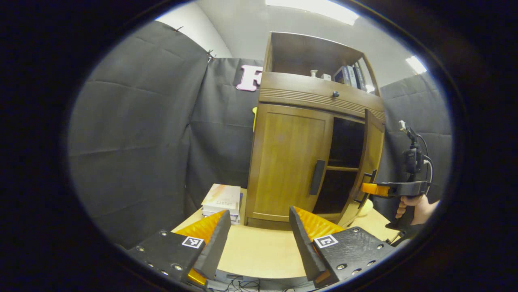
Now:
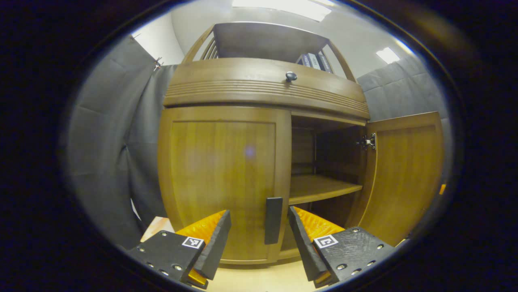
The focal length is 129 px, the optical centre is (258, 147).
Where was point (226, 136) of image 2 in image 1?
[299, 125]
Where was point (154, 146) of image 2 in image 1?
[217, 126]
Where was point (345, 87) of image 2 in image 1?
[371, 101]
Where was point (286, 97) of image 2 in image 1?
[332, 106]
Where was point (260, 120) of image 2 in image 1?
[317, 118]
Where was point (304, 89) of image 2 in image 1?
[344, 102]
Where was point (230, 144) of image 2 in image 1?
[301, 129]
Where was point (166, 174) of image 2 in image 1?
[259, 143]
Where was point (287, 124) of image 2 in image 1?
[331, 122]
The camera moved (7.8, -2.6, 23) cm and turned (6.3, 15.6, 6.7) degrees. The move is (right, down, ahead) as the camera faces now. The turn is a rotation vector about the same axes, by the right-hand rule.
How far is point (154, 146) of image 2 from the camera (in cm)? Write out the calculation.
Same point in image 1: (217, 126)
Lens distortion: too large to triangulate
Depth ≈ 64.9 cm
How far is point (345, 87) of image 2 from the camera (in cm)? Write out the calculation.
Same point in image 1: (371, 101)
Lens distortion: too large to triangulate
Depth ≈ 29.6 cm
